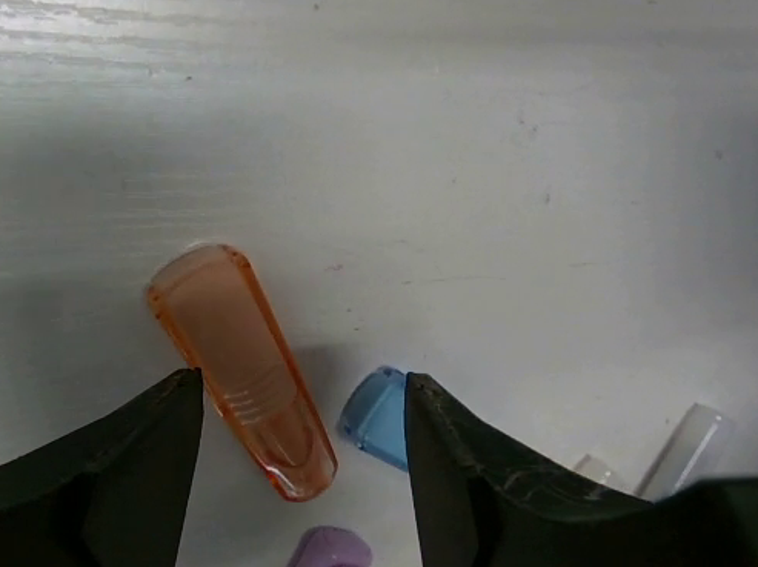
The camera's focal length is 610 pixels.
Q1. Ignoring left-right and up-down, how far ahead of the fingers along the gripper's axis is the orange highlighter at 245,375?
A1. 0.009 meters

Q2. In the left-right direction, how far is the orange highlighter at 245,375 from the fingers?
A2. left 0.015 meters

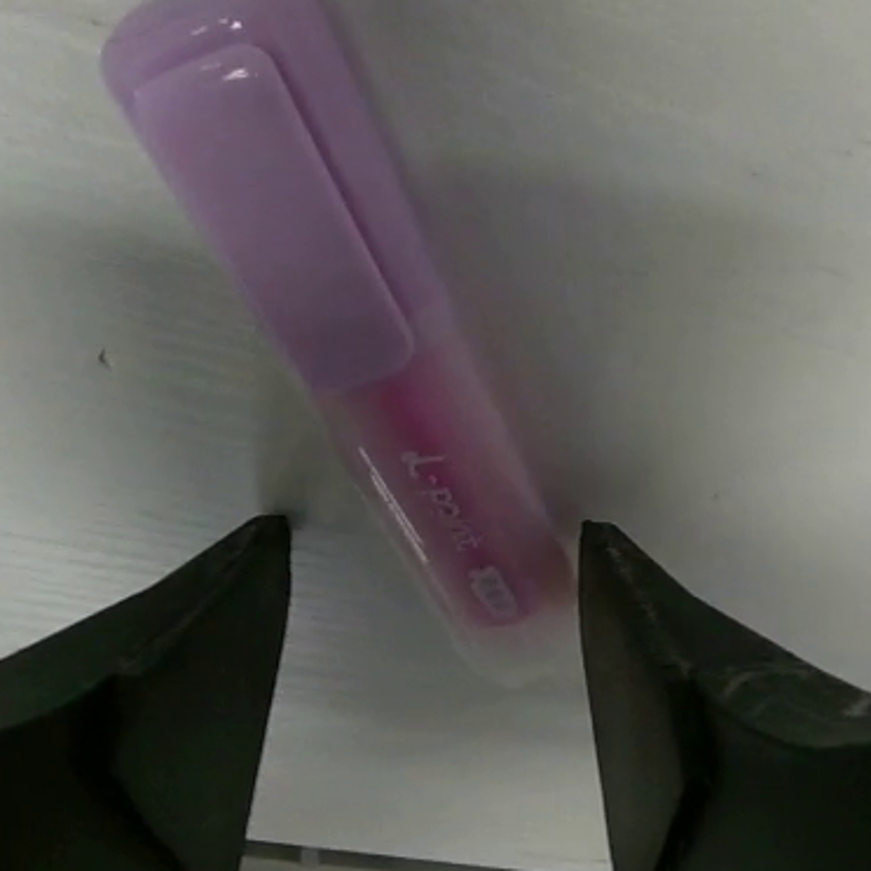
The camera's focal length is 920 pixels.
Q3. In the left-right direction, how far is the glossy pink highlighter at 328,314 from the fingers?
A3. left 0.010 meters

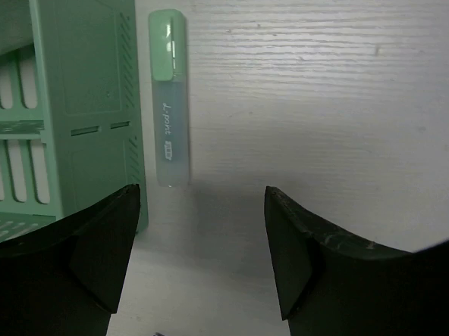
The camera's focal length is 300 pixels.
Q4. In the left-right direction, how far is the green highlighter at 167,96 from the fingers?
A4. left 0.023 meters

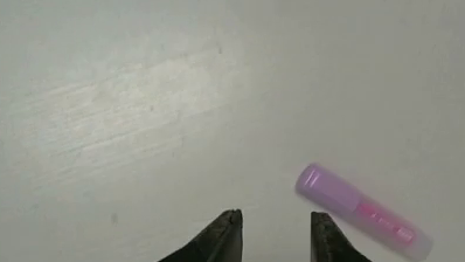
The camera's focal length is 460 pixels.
Q5. In the left-right direction, how far is the purple highlighter at 361,214 from the fingers?
A5. right 0.056 meters

